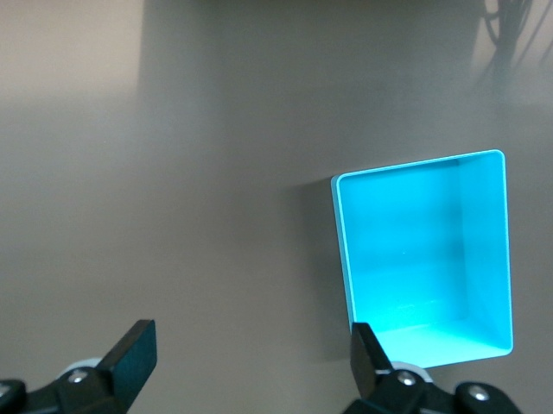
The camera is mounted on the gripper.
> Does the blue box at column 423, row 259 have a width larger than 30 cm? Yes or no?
no
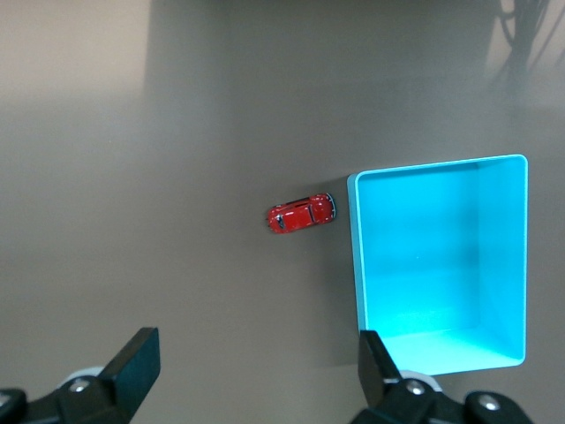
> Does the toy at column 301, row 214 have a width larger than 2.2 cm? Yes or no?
yes
